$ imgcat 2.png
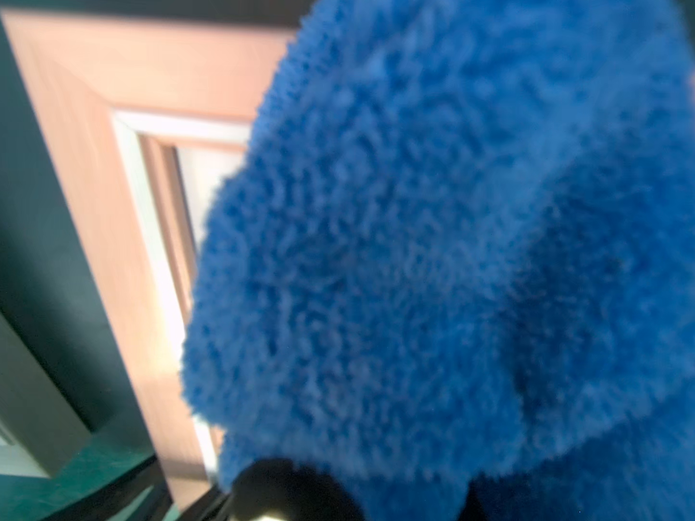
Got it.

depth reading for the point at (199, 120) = 8.8 cm.
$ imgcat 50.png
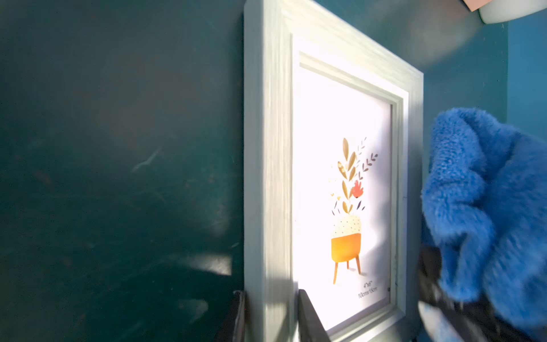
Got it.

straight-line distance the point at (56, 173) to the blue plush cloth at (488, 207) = 18.6 cm.
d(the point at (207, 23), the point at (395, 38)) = 15.9 cm.
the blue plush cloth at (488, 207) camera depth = 9.6 cm.
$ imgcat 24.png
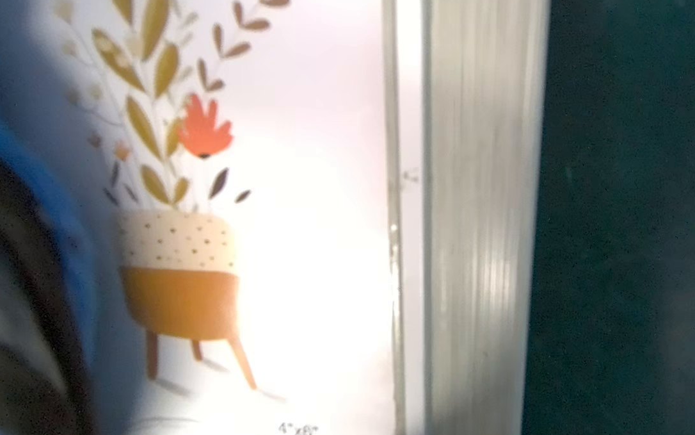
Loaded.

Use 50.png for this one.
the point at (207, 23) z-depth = 8.7 cm.
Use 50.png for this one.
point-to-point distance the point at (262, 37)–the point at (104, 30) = 5.9 cm.
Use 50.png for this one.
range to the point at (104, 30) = 7.0 cm.
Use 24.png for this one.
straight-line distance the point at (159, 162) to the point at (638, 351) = 10.6 cm.
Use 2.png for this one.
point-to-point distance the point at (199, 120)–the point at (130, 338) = 7.4 cm.
